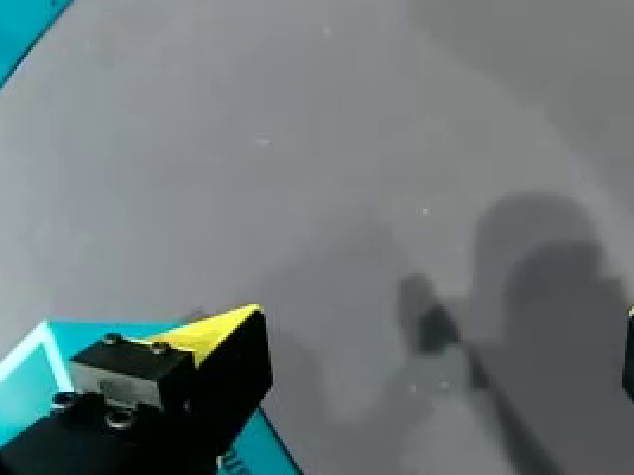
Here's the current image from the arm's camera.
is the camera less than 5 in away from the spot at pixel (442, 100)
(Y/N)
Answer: N
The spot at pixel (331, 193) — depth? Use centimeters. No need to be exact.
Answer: around 32 cm
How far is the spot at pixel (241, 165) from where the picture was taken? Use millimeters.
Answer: around 356 mm
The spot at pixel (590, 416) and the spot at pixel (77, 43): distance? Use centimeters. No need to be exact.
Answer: around 56 cm
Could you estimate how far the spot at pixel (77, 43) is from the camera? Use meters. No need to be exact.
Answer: around 0.48 m
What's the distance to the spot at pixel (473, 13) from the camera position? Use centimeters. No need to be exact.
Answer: around 29 cm
